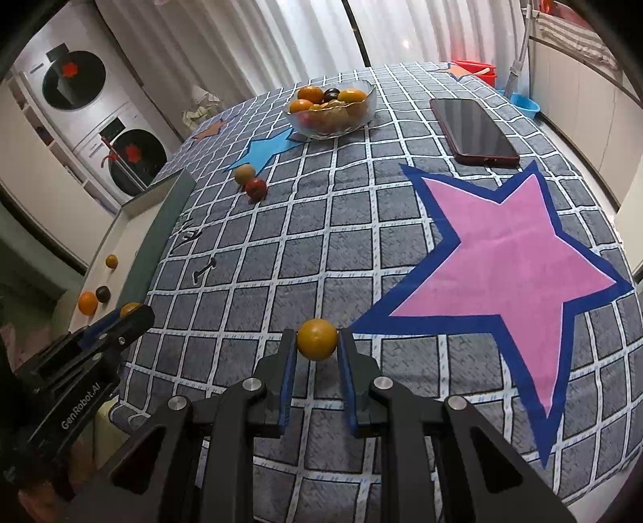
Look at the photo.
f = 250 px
- Looking at this photo, what's the depth of point (518, 361)? Give it in metres.
= 0.10
- Going by depth from the camera, is point (385, 393) the nearer one relative to point (417, 354)?
= Yes.
- In this picture, how far from the camera is point (194, 387)? Give it in metres.
= 0.16
- Identify whichever of point (480, 207) and point (187, 309) lies farther from the camera.
= point (187, 309)
